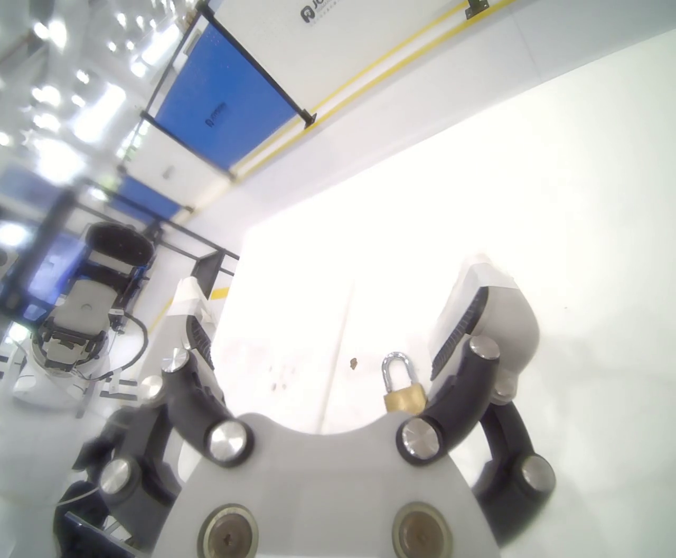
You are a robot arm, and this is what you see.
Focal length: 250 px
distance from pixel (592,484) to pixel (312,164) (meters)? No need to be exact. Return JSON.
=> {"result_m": 2.25}
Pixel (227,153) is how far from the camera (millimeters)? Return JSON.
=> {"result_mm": 3009}
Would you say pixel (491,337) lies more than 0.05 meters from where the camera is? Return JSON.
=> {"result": true}
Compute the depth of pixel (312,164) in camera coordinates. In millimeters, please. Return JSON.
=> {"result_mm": 2123}
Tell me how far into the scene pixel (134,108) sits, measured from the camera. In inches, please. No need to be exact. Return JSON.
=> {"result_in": 119}
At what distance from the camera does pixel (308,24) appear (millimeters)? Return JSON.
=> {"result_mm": 1666}
